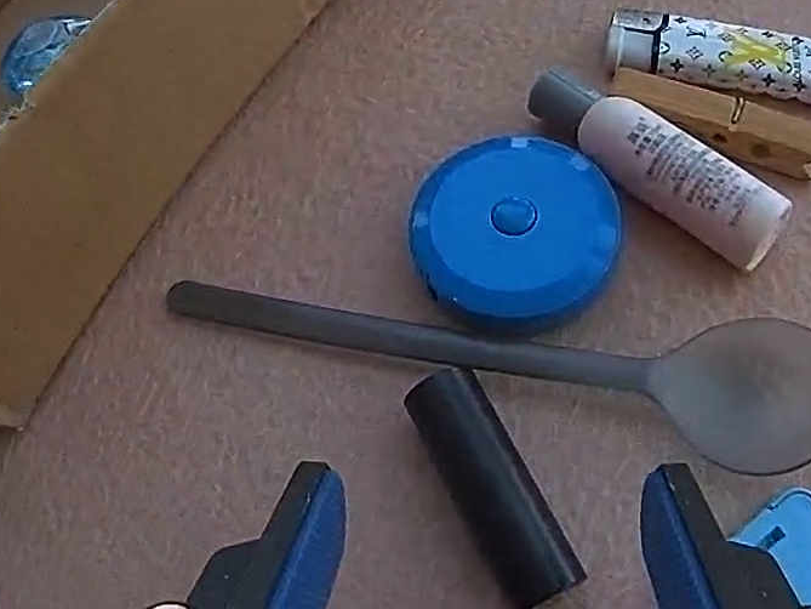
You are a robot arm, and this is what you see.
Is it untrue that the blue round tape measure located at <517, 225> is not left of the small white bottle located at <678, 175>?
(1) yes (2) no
(1)
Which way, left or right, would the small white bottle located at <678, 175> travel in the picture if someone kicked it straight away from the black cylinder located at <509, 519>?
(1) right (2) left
(1)
